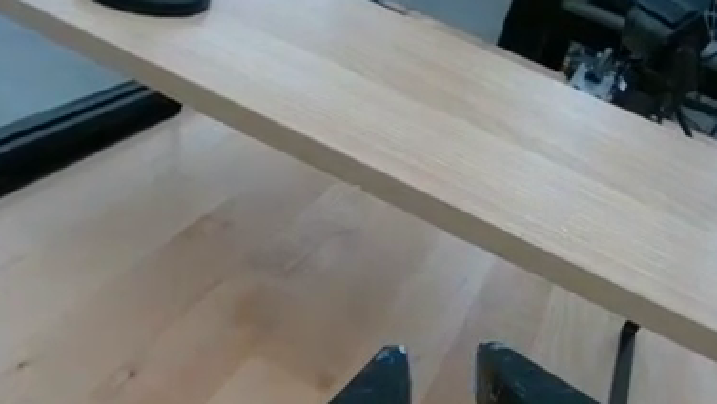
- Who's closer to the camera, pixel (x=161, y=357) or pixel (x=664, y=100)?
- In the comparison between pixel (x=161, y=357) and pixel (x=664, y=100), the closer to the camera is pixel (x=161, y=357).
- What's the distance to pixel (x=656, y=323) from the camera position? (Unit: centimetres)
- The range from the camera to pixel (x=656, y=323) is 21.3 cm.
- By how much does the camera's distance to pixel (x=140, y=100) exceed its distance to pixel (x=529, y=109)? (Unit: centimetres)
- Along the viewing axis, pixel (x=140, y=100) lies beyond pixel (x=529, y=109) by 16.5 cm.
- the depth at pixel (x=16, y=357)? (Unit: centimetres)
- From where the picture was taken, pixel (x=16, y=357) is about 30.0 cm away.
